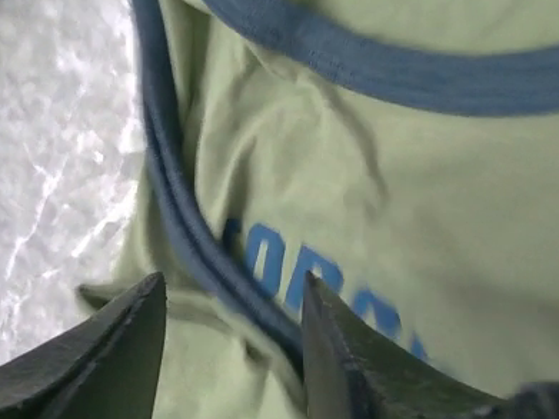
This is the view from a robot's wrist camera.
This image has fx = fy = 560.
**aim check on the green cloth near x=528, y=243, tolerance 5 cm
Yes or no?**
no

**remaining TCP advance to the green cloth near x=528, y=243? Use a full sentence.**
Depth-wise, along the approach, the green cloth near x=528, y=243 lies in front of the fingers by 1.1 cm.

